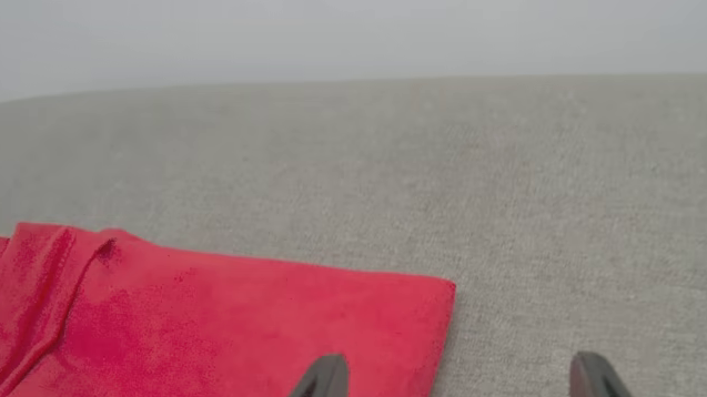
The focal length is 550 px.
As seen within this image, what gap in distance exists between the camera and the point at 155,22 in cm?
70.3

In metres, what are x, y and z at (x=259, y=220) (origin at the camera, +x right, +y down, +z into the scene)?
(-0.052, 0.013, 0.323)

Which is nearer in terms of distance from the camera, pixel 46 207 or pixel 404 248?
pixel 404 248

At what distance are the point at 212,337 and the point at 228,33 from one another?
0.523 m

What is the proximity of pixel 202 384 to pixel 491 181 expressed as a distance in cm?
17.8

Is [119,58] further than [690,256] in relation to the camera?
Yes

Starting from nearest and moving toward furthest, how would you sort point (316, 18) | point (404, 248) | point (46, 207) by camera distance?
point (404, 248) < point (46, 207) < point (316, 18)

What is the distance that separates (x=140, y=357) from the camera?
0.218 metres

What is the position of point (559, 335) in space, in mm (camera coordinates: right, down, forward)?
(83, 56, 209)

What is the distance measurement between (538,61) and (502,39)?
4.3 cm

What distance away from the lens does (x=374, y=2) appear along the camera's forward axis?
0.586m

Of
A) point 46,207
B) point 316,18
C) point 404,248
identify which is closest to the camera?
point 404,248

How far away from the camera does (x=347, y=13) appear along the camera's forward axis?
0.604 m

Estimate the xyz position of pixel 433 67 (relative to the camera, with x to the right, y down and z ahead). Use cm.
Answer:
(8.6, -13.8, 59.9)

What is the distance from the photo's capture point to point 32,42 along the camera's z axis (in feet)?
2.598

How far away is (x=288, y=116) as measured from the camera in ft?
1.401

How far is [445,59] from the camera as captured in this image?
593 millimetres

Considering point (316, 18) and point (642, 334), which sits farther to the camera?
point (316, 18)

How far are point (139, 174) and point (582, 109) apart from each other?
0.994ft

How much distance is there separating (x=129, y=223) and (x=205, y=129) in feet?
0.376

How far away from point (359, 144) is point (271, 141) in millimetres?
70

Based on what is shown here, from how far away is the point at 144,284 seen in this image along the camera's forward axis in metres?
0.239

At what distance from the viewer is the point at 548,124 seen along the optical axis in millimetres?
331
